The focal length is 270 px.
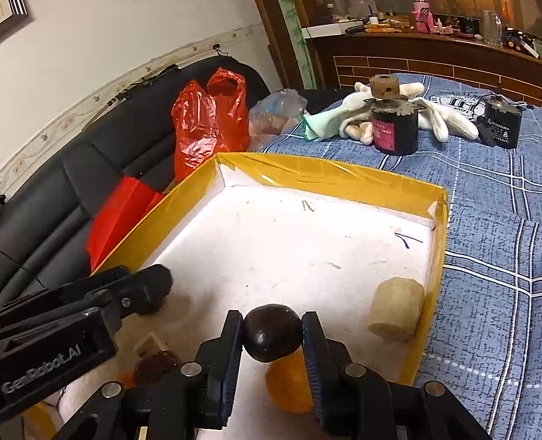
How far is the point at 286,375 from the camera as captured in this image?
0.111 meters

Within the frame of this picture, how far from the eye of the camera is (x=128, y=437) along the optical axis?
47mm

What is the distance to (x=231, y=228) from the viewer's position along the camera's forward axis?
0.244 metres

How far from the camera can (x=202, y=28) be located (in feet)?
3.873

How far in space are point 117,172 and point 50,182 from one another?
0.278 m

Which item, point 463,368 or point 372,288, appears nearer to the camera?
point 463,368

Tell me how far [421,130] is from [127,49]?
1.305 meters

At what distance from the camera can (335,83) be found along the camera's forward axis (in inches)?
47.57

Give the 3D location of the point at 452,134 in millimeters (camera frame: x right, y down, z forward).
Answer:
(231, -116, 274)

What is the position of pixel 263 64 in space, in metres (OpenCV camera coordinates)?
(-0.046, -1.003, 1.517)

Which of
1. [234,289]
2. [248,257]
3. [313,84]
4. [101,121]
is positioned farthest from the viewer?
[313,84]

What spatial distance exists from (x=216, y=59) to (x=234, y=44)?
34.2 cm

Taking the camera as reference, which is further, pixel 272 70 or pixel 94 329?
pixel 272 70

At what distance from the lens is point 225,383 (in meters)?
0.067

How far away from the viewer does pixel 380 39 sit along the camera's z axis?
33.94 inches

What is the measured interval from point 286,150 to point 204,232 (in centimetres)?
14.7

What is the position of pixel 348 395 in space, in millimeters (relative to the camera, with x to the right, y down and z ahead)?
(22, 49, 62)

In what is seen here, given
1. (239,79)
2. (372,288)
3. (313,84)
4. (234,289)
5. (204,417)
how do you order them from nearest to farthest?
(204,417) < (372,288) < (234,289) < (239,79) < (313,84)

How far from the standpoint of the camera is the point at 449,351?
121mm

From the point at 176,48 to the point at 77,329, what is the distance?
1.484 m

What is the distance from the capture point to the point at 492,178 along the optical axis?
0.700 feet

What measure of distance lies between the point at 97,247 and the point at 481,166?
88.5 cm

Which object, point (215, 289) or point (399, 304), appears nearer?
point (399, 304)
